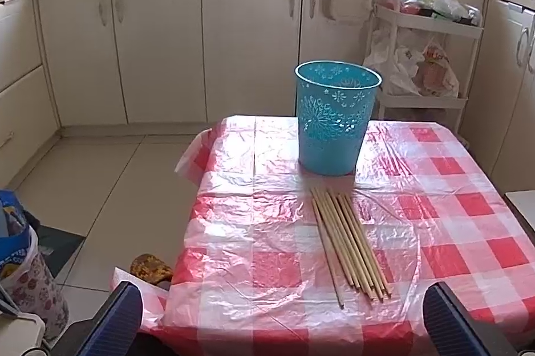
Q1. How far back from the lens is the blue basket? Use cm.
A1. 47.3 cm

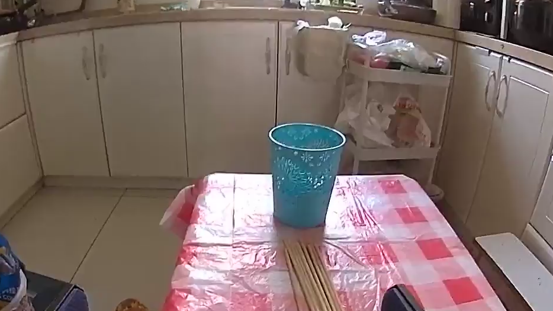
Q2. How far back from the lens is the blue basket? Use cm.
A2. 56.9 cm

